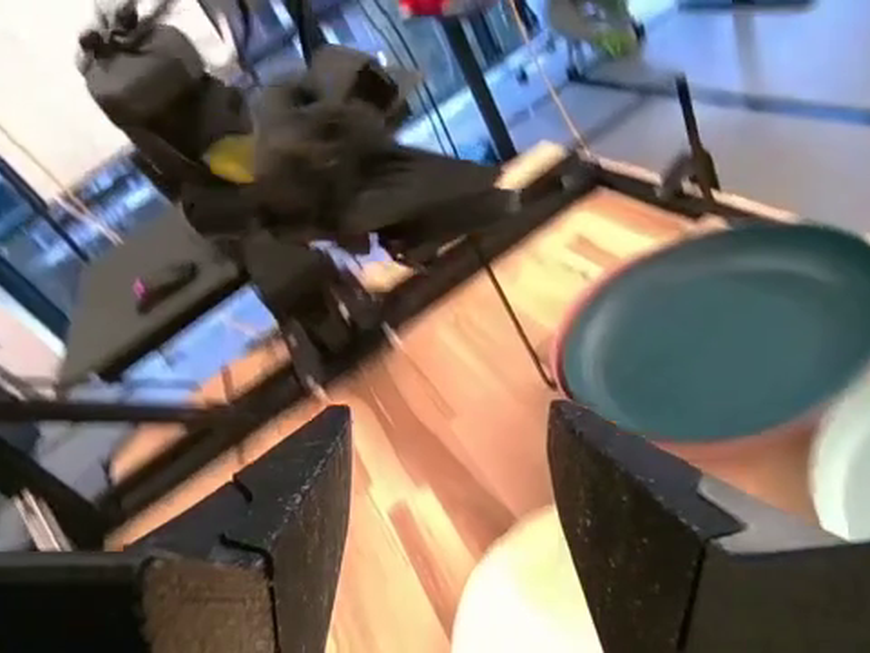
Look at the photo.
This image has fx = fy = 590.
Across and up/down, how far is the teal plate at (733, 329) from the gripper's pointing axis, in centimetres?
right by 21.8, down by 8.5
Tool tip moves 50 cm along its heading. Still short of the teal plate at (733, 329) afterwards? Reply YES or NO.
NO
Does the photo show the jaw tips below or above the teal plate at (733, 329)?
below
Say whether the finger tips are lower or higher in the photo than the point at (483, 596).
higher
